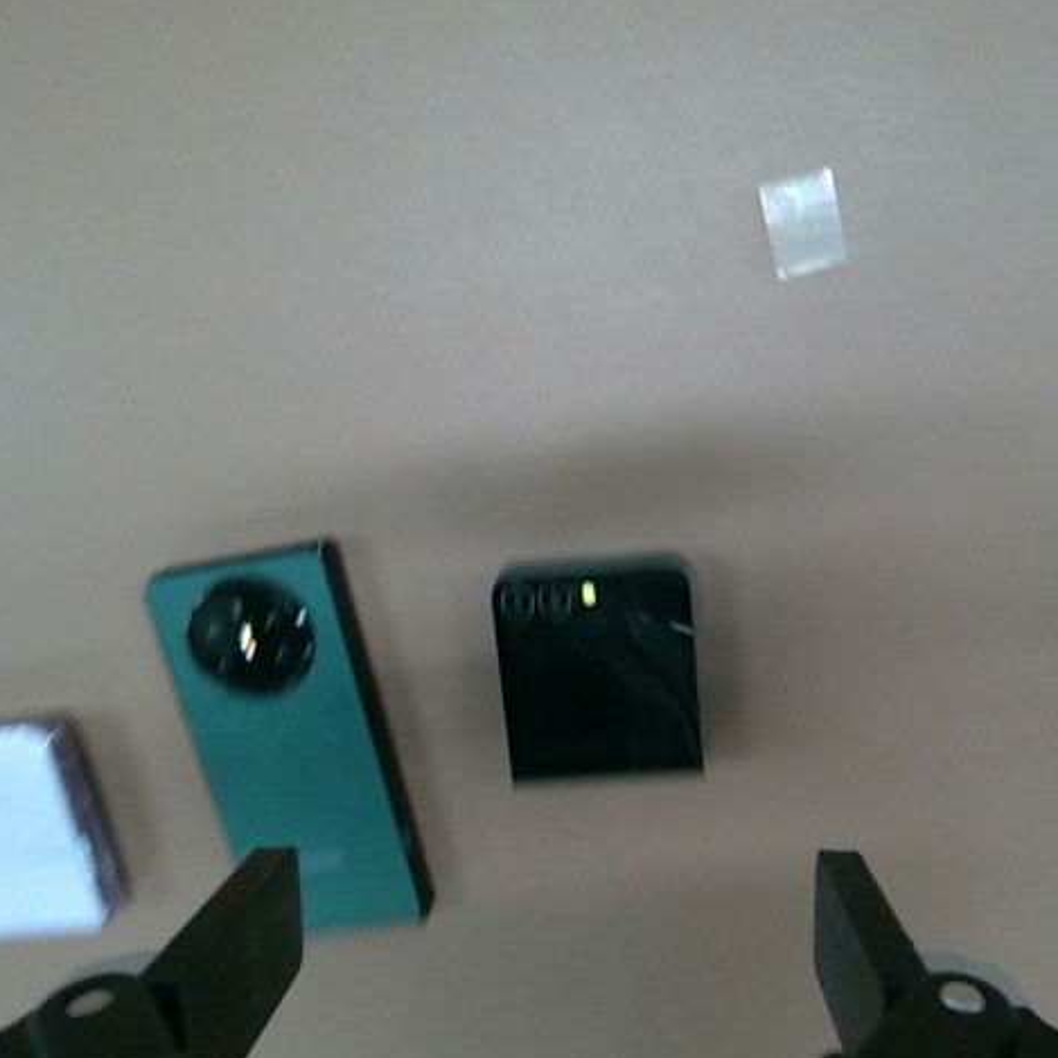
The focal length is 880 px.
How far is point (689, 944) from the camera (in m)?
0.354
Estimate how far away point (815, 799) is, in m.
0.338
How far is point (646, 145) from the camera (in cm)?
28.5
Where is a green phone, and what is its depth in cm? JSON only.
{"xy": [310, 756], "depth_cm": 32.9}
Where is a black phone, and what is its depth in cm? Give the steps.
Pixel: (596, 668)
Edge pixels: (589, 558), (605, 776)
Span in pixels = √((605 − 589)² + (776 − 558)²) = 219 px
Actual span ≈ 8.1 cm
Distance = focal length × actual span ÷ span in pixels = 880 × 8.1 ÷ 219 = 32.5 cm
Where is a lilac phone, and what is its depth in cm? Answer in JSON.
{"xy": [1, 829], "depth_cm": 33.6}
